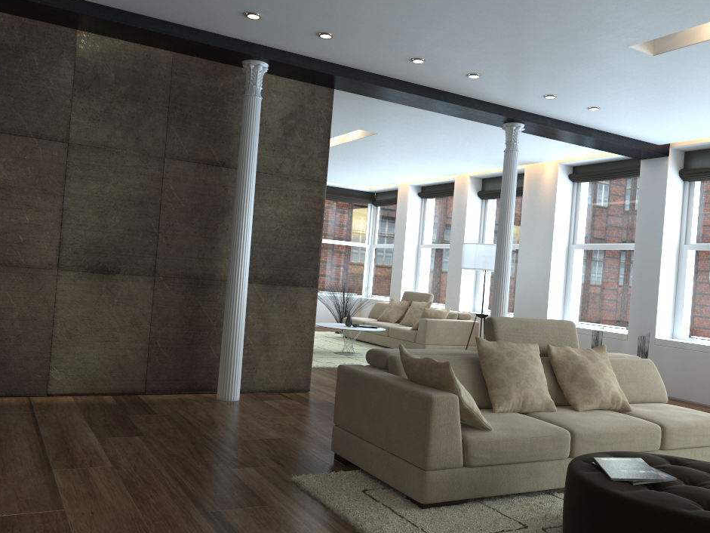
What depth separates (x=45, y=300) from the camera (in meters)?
5.23

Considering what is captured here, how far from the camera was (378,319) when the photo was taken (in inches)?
454

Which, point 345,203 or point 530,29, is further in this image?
point 345,203

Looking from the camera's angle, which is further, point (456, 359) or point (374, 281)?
point (374, 281)

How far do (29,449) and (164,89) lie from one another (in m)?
3.12

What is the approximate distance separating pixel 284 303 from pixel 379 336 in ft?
15.9

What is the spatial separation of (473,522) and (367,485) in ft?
2.16

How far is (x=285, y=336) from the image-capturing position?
245 inches

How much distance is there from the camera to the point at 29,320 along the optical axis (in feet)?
17.0

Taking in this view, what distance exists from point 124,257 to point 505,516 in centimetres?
368

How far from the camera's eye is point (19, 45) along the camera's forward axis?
5092 millimetres

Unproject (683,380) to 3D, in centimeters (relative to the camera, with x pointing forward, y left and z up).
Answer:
(776, -381, -132)

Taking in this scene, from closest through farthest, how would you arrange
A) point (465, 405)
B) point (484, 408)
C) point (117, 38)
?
1. point (465, 405)
2. point (484, 408)
3. point (117, 38)

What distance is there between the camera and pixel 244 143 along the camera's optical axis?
18.7 feet

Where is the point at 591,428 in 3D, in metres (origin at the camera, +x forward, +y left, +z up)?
(3.88, -1.37, -0.94)

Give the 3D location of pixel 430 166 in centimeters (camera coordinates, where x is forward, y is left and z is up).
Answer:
(1084, -122, 162)

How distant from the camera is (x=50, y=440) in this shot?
405 cm

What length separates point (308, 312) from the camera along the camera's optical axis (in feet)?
20.8

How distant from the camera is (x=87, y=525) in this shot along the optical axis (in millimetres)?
2821

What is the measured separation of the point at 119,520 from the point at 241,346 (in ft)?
9.33

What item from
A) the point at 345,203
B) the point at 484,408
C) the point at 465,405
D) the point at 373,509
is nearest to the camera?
the point at 373,509

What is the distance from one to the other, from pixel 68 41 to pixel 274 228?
2.26 meters
